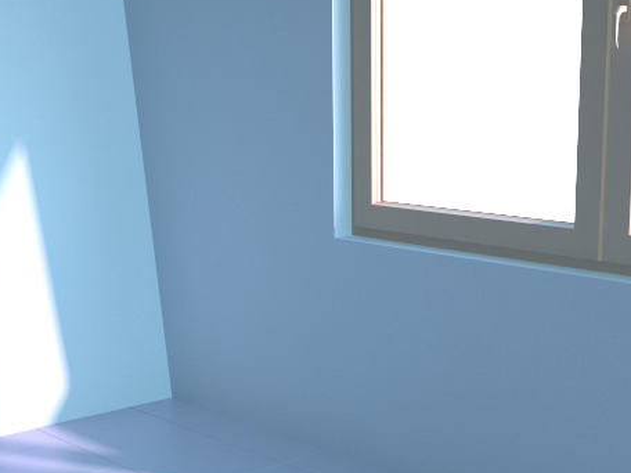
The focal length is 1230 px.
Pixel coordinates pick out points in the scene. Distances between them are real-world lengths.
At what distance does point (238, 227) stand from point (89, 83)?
2.59ft

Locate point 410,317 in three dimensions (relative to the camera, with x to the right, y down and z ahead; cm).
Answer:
(28, 24, 366)

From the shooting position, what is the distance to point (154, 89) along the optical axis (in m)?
4.48

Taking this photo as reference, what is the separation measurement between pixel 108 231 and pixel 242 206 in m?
0.59

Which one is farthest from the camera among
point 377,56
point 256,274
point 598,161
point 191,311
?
point 191,311

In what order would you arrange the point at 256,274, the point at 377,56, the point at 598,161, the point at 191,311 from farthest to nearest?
the point at 191,311 > the point at 256,274 > the point at 377,56 > the point at 598,161

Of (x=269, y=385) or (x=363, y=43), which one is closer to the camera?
(x=363, y=43)

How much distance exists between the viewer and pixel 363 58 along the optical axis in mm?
3761

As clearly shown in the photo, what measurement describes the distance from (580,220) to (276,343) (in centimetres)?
128

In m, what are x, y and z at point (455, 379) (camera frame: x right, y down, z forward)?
(0.41, 0.42, 3.56)

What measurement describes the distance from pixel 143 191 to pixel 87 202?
245 mm

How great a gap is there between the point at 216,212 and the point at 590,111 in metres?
1.54

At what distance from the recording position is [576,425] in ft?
10.7

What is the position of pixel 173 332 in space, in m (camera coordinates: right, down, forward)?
(-0.53, 0.36, 4.58)

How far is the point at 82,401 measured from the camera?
173 inches

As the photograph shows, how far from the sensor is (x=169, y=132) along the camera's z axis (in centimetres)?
444

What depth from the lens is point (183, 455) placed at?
3971 mm

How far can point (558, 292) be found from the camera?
3.25m

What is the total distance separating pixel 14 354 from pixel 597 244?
2064 millimetres

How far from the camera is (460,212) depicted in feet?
11.7

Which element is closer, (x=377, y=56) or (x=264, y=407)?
(x=377, y=56)

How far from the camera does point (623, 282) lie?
3.10 m

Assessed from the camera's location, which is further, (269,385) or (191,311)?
(191,311)
